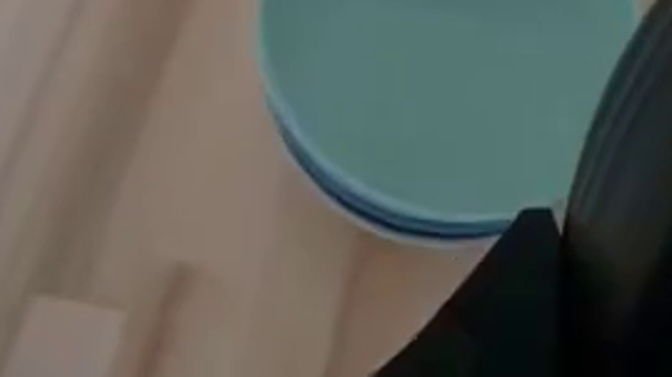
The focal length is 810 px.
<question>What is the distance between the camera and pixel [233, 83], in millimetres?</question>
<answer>430 millimetres</answer>
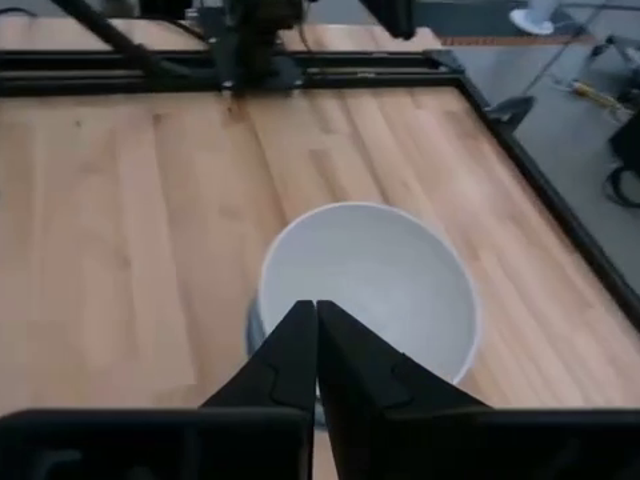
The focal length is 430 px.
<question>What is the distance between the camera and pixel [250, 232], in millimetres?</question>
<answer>496 millimetres</answer>
